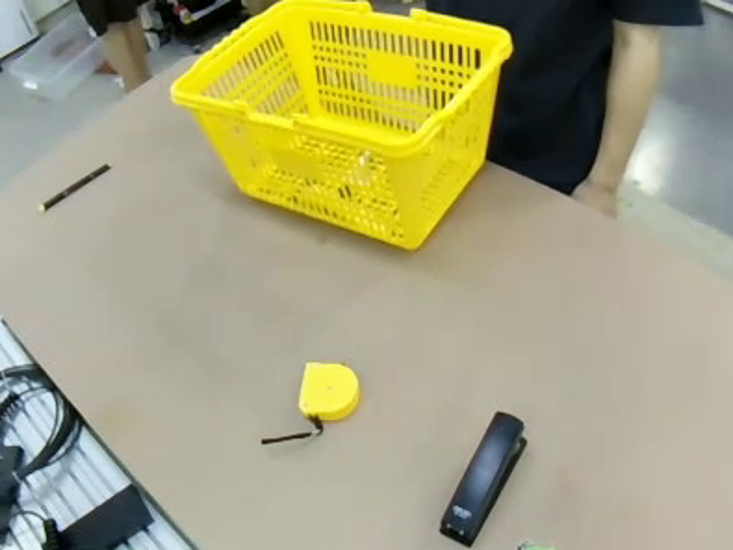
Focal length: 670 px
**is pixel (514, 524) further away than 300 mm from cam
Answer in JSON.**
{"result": true}

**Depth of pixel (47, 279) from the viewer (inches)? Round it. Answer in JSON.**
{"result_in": 35}

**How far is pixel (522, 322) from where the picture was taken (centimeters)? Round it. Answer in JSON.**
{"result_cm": 71}

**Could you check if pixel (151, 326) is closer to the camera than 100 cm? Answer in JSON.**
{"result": true}

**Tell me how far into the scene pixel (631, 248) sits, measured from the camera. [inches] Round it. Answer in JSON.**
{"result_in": 30}

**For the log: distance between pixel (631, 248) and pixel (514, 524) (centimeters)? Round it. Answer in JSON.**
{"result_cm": 37}

